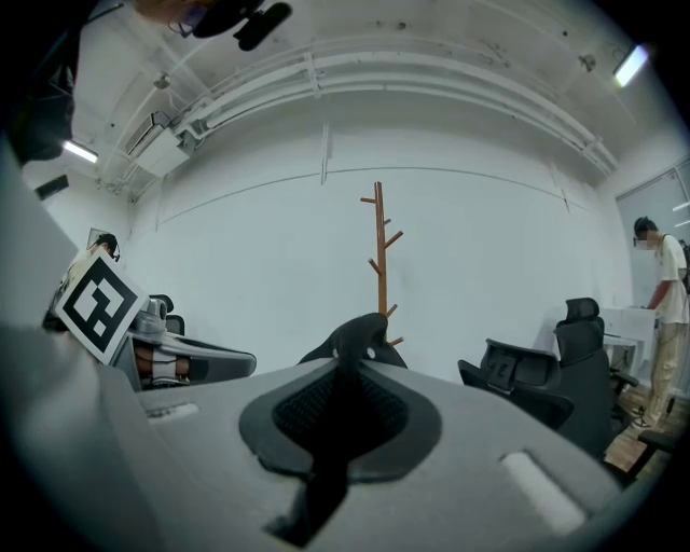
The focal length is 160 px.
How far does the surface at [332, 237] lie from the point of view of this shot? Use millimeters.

about 1024 mm

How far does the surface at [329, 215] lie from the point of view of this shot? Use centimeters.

about 104.5 cm

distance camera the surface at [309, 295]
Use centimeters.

about 100.3 cm

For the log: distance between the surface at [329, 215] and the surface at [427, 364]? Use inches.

about 44.4 in

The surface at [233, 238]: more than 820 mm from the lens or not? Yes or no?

yes

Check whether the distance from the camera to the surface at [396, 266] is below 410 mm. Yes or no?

no

